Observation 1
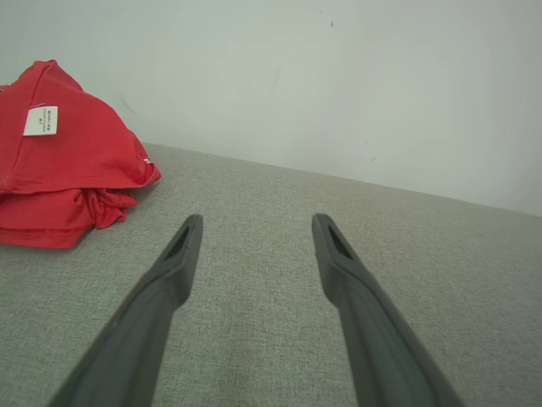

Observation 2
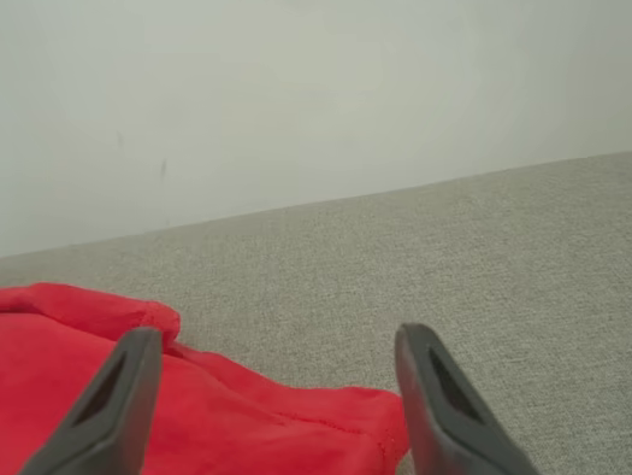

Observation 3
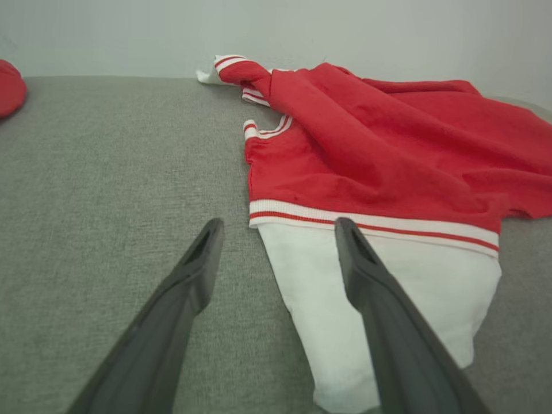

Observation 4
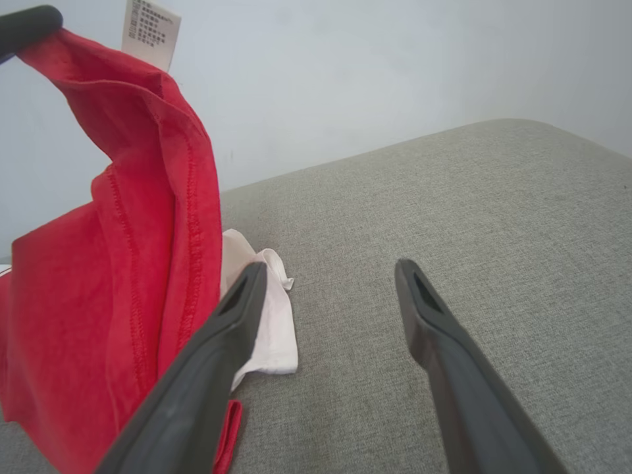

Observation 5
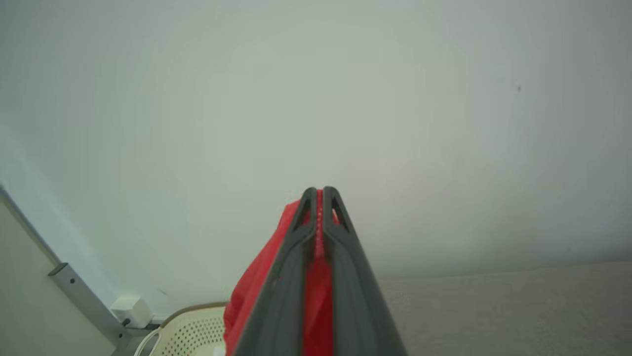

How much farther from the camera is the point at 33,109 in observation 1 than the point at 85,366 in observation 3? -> 11.4 cm.
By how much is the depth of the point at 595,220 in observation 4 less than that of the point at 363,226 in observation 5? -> 24.0 cm.
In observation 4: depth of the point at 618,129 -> 55.9 cm.
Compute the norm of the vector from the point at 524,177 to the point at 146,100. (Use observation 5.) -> 65.9 cm.
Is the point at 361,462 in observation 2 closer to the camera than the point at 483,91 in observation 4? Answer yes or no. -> Yes.
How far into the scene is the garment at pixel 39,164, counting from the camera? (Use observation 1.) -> 22.6 cm.
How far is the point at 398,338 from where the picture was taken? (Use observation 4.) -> 18.3 cm.
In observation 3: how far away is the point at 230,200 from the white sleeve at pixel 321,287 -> 8.7 cm.
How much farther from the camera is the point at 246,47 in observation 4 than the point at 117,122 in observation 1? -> 20.4 cm.
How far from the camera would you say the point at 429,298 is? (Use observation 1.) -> 26.4 cm.
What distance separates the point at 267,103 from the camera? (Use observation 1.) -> 60.4 cm.
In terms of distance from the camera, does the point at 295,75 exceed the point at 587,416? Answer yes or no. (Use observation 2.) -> Yes.
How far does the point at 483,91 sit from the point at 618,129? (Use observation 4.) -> 28.6 cm.
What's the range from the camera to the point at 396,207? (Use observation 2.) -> 42.3 cm.
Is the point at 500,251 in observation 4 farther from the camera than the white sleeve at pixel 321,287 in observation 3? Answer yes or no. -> Yes.
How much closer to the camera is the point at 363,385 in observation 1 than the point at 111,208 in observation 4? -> 10.7 cm.
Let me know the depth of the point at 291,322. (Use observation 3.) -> 14.0 cm.
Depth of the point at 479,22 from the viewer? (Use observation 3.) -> 60.5 cm.
